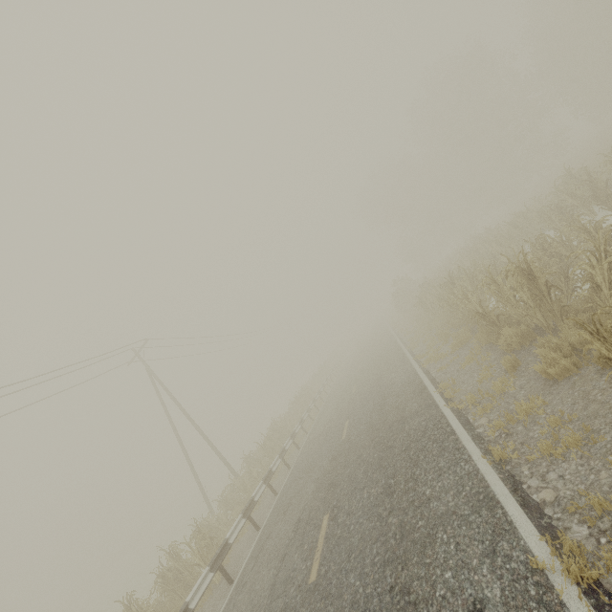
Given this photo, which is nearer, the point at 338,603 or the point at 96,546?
the point at 338,603

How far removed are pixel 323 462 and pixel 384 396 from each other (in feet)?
10.9

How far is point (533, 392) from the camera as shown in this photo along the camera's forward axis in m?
5.64

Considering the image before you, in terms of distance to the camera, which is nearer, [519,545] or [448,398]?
[519,545]

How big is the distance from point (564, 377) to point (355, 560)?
473cm

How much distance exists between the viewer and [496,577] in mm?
3225

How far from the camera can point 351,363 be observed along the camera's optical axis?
29672 mm

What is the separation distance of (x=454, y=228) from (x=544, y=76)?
17.1 meters

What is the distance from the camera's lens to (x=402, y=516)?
510 cm

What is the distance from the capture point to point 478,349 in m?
9.26

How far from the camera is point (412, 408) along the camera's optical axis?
8758mm

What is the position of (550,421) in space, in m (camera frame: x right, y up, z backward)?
(3.67, -1.73, -4.59)

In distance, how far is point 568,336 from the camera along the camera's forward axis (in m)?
5.63

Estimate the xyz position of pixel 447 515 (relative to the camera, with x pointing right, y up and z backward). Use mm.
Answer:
(2038, -3033, -4422)

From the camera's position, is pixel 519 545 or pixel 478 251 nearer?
pixel 519 545

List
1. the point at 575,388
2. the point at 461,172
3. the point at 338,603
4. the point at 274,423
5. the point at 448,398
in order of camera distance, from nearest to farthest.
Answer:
1. the point at 338,603
2. the point at 575,388
3. the point at 448,398
4. the point at 274,423
5. the point at 461,172

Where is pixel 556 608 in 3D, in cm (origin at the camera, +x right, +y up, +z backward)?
(218, -263, -266)

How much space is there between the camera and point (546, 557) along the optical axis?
306cm

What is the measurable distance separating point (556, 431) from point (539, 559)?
206 cm

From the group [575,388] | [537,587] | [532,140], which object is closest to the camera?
[537,587]
